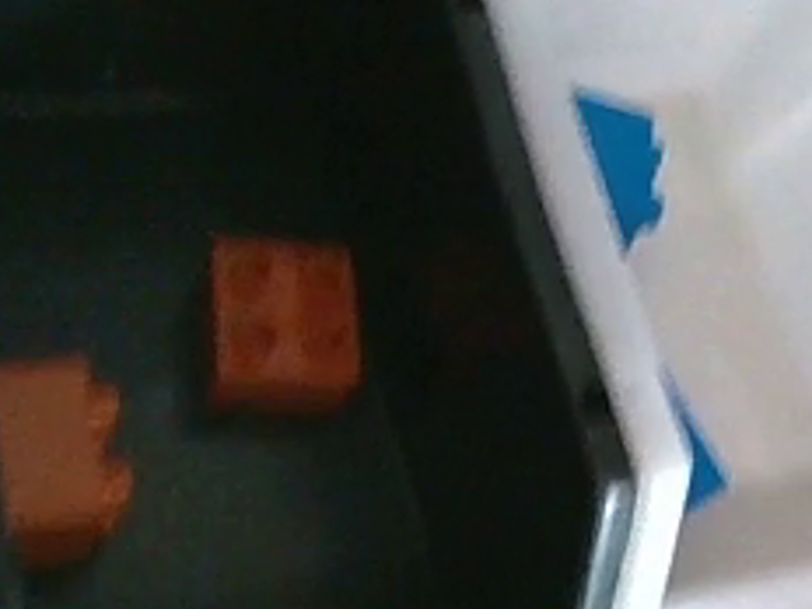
<question>Does the orange-brown brick at (281,295) measure less than 2.8 inches from side to side? True or false?</question>
<answer>True.</answer>
<question>Tell me the distance from the viewpoint to the orange-brown brick at (281,295). Report lengths in inches. Digits only.</question>
<answer>11.9</answer>
